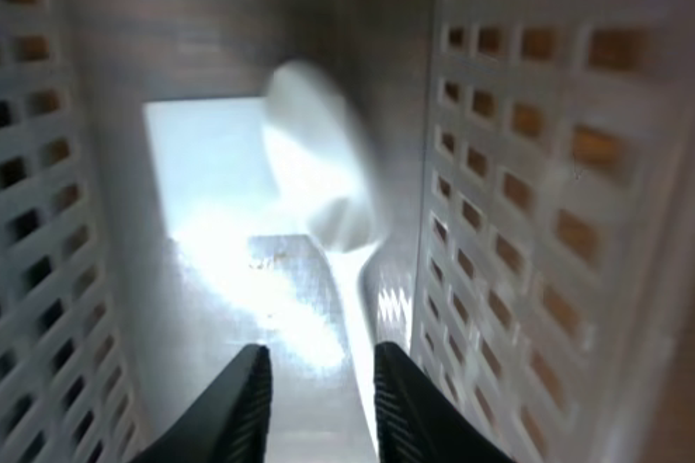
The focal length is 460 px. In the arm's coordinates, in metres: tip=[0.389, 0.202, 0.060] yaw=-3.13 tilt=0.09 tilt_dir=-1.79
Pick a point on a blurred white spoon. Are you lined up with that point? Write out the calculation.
Blurred white spoon: at (319, 159)
Spot straight below the gripper: (311, 246)
Offset right in the picture ~ 0.002 m
Offset up in the picture ~ 0.032 m
Picture right, in the arm's axes = (cos(yaw), sin(yaw)) = (cos(-3.13), sin(-3.13)) = (-1.000, -0.012)
Picture up, in the arm's axes = (-sin(yaw), cos(yaw)) = (0.012, -1.000)
Move = offset right * picture right + offset up * picture up = 0.002 * (-1.000, -0.012) + 0.032 * (0.012, -1.000) = (-0.002, -0.032) m
New position = tip + move = (0.389, 0.202) + (-0.002, -0.032) = (0.387, 0.170) m
Length of the move = sqrt((-0.002)**2 + (-0.032)**2) = 0.032 m
Lined up (within 0.02 m)? 0.032 >= 0.02, so no
